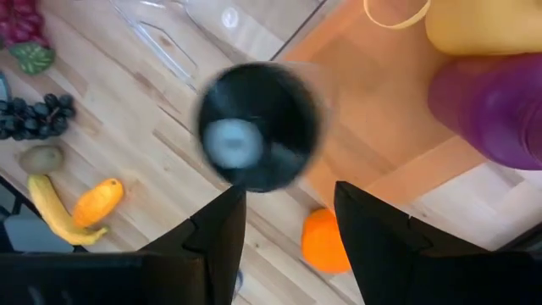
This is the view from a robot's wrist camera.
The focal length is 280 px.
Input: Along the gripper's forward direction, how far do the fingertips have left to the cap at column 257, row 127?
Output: 2.5 centimetres
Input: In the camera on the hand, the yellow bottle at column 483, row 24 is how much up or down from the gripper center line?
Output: up by 7.0 centimetres
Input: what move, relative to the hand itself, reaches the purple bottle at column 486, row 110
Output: right by 11.9 centimetres, up by 2.2 centimetres and forward by 6.7 centimetres
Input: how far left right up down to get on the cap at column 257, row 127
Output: left by 1.6 centimetres and up by 2.2 centimetres
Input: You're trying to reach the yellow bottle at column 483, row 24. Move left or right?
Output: right
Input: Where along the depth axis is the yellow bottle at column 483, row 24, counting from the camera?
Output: 16.4 centimetres
